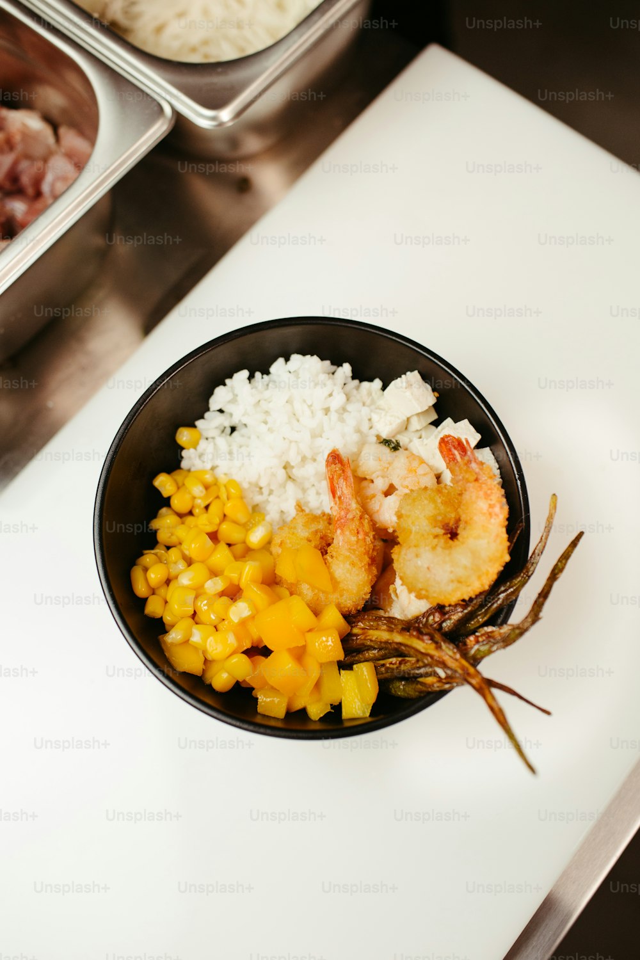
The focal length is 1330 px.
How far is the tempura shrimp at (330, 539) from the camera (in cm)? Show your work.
Edges: (339, 452), (340, 612)
Actual span ≈ 6.3 cm
Span in the image = √((340 - 339)² + (612 - 452)²) = 160 px
Distance from the camera = focal length · actual span / span in the image = 1330 · 6.3 / 160 = 52.4 cm
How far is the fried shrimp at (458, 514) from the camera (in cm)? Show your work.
Edges: (450, 434), (450, 604)
Actual span ≈ 6.4 cm
Span in the image = 604 - 434 = 170 px
Distance from the camera = focal length · actual span / span in the image = 1330 · 6.4 / 170 = 50.1 cm
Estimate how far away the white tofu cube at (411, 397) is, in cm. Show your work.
Edges: (385, 410), (425, 382)
Actual span ≈ 2.0 cm
Span in the image = √((425 - 385)² + (410 - 382)²) = 49 px
Distance from the camera = focal length · actual span / span in the image = 1330 · 2.0 / 49 = 54.3 cm
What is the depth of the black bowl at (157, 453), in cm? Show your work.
Edges: (93, 527), (529, 527)
Actual span ≈ 17.8 cm
Span in the image = 529 - 93 = 436 px
Distance from the camera = focal length · actual span / span in the image = 1330 · 17.8 / 436 = 54.3 cm
